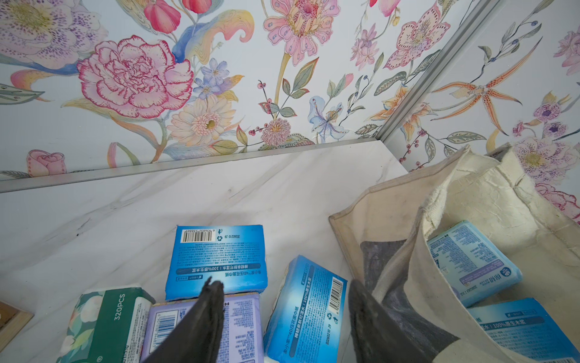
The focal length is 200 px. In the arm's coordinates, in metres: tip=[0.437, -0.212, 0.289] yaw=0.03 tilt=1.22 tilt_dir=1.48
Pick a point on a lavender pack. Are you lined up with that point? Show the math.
Lavender pack: pixel (243, 330)
Where the gripper would land, going straight down: (233, 341)
Error right in the picture ≈ 0.010 m
Error up in the picture ≈ 0.012 m
Picture right, in the arm's axes = (cos(yaw), sin(yaw)) = (cos(0.03), sin(0.03)) = (1.000, 0.030)
Picture up, in the arm's axes = (-sin(yaw), cos(yaw)) = (-0.030, 1.000)
Move = error right · picture right + error up · picture up = 0.010 · (1.000, 0.030) + 0.012 · (-0.030, 1.000) = (0.010, 0.012) m
Target = tip + move = (0.437, -0.212) + (0.010, 0.012) = (0.447, -0.200) m
Distance to move = √(0.010² + 0.012²) = 0.016 m
Lined up (within 0.02 m)? 0.016 < 0.02, so yes
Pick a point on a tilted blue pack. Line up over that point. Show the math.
Tilted blue pack: pixel (307, 308)
Where the gripper would land, going straight down: (233, 341)
Error right in the picture ≈ 0.095 m
Error up in the picture ≈ 0.036 m
Picture right, in the arm's axes = (cos(yaw), sin(yaw)) = (cos(0.03), sin(0.03)) = (1.000, 0.030)
Picture up, in the arm's axes = (-sin(yaw), cos(yaw)) = (-0.030, 1.000)
Move = error right · picture right + error up · picture up = 0.095 · (1.000, 0.030) + 0.036 · (-0.030, 1.000) = (0.094, 0.039) m
Target = tip + move = (0.437, -0.212) + (0.094, 0.039) = (0.531, -0.173) m
Distance to move = √(0.094² + 0.039²) = 0.102 m
Lined up before moving (within 0.02 m)? 0.102 ≥ 0.02, so no
